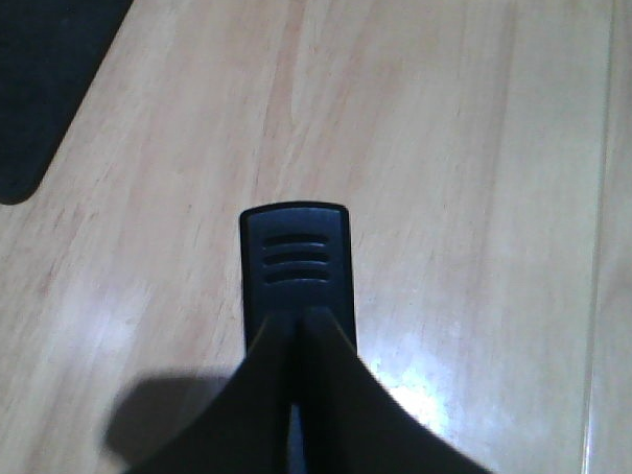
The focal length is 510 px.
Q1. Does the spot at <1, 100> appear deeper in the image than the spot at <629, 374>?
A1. yes

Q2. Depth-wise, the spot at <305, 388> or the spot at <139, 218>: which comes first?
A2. the spot at <305, 388>

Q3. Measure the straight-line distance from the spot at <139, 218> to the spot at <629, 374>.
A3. roughly 225 mm

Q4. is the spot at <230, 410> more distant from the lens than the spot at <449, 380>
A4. no

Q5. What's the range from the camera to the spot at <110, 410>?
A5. roughly 221 mm

